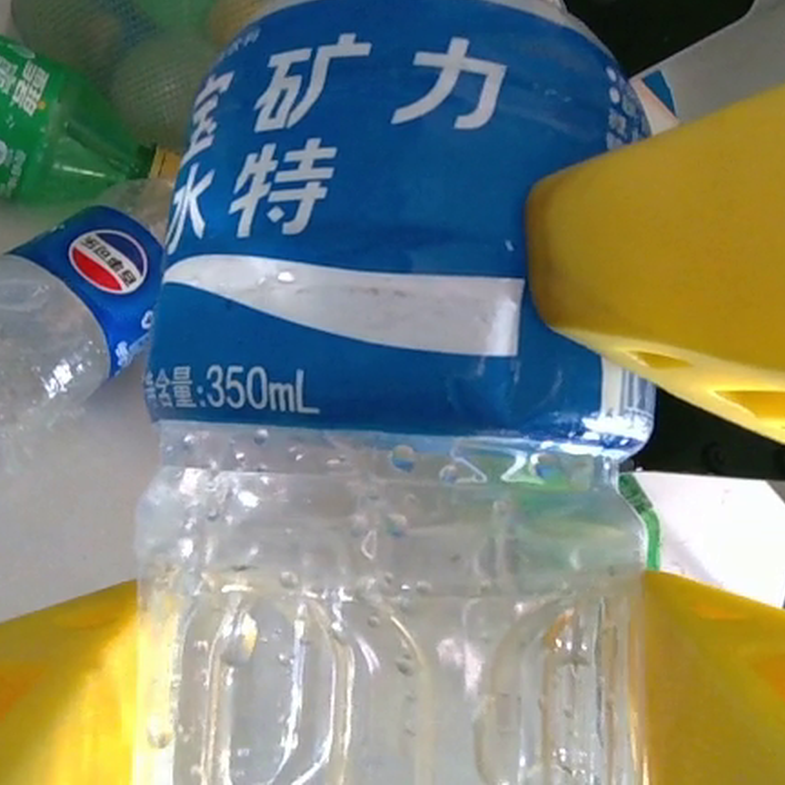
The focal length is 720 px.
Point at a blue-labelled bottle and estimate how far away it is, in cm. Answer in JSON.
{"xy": [393, 549], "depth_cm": 7.5}
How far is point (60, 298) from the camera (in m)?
0.23
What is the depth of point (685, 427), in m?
0.15
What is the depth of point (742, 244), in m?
0.06
